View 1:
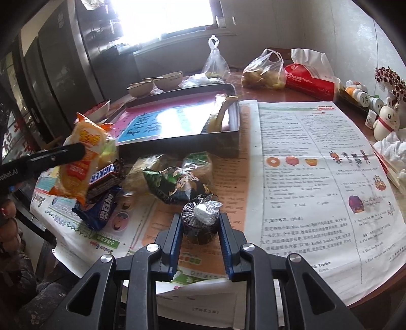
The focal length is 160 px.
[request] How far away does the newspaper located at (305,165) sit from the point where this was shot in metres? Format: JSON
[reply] {"result_m": 0.169}
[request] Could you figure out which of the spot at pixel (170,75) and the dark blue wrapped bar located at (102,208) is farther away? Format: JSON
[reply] {"result": "spot at pixel (170,75)"}
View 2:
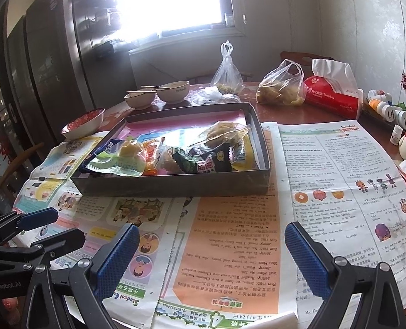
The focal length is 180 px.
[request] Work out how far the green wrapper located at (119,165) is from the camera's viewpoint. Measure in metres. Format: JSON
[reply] {"result_m": 0.227}
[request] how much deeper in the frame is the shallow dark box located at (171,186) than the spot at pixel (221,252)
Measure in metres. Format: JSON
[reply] {"result_m": 0.054}
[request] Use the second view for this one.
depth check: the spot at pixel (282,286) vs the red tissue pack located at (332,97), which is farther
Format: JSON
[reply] {"result": "red tissue pack located at (332,97)"}
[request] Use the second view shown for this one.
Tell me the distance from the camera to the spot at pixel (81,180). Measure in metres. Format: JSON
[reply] {"result_m": 0.234}
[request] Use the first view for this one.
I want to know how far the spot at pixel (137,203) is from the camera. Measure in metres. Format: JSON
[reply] {"result_m": 0.176}
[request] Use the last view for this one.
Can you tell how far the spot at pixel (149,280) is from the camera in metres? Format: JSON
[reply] {"result_m": 0.145}
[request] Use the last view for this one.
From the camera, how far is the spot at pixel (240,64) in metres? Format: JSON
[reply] {"result_m": 1.196}
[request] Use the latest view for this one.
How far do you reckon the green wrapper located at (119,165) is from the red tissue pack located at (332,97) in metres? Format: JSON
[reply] {"result_m": 0.508}
